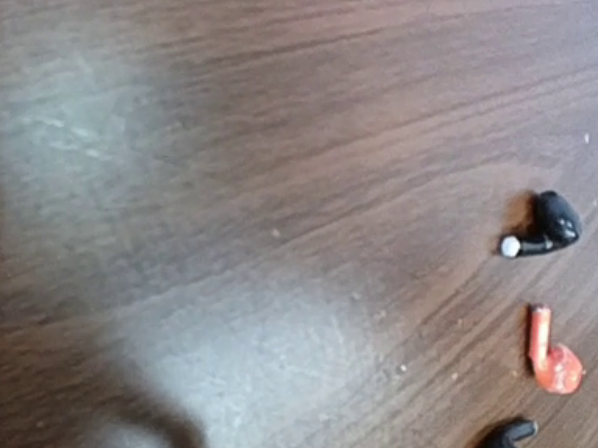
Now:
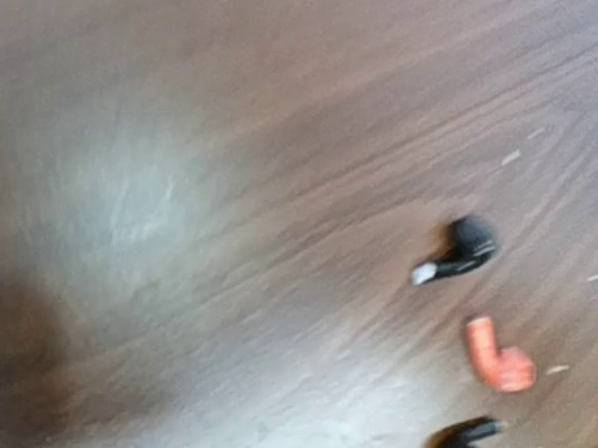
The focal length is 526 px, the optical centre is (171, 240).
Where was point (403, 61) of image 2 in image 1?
[515, 1]
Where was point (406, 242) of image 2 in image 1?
[495, 208]
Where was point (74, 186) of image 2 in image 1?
[133, 36]
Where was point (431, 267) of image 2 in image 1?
[516, 242]
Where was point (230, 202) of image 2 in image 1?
[336, 108]
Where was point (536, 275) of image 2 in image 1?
[585, 270]
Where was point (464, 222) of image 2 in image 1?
[554, 197]
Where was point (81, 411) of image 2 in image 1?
[94, 385]
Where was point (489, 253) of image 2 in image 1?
[571, 238]
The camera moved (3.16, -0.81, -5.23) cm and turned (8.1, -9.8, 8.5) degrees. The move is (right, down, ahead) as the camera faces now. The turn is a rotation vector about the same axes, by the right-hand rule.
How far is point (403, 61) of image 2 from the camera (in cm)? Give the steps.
Same point in image 1: (515, 1)
Lens distortion: too large to triangulate
Estimated depth ≈ 16.9 cm
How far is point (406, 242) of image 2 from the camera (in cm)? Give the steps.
Same point in image 1: (495, 208)
Lens distortion: too large to triangulate
Estimated depth ≈ 16.4 cm
